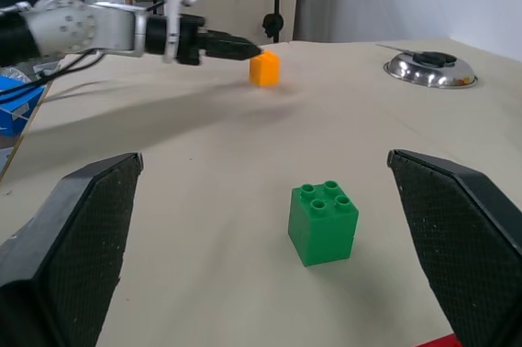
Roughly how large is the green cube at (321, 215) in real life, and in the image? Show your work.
Physical size ≈ 5.0 cm
Edge pixels: (317, 184), (329, 262)
Size in pixels = √((329 − 317)² + (262 − 184)²) = 79 px
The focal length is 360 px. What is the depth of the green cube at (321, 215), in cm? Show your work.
Distance from the camera = focal length × physical size / size in pixels = 360 × 5.0 / 79 = 22.8 cm
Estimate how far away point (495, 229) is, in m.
0.063
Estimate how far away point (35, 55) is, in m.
0.364
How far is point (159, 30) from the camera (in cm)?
41.3
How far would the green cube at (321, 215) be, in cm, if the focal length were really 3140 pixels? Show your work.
Distance from the camera = focal length × physical size / size in pixels = 3140 × 5.0 / 79 = 198.7 cm
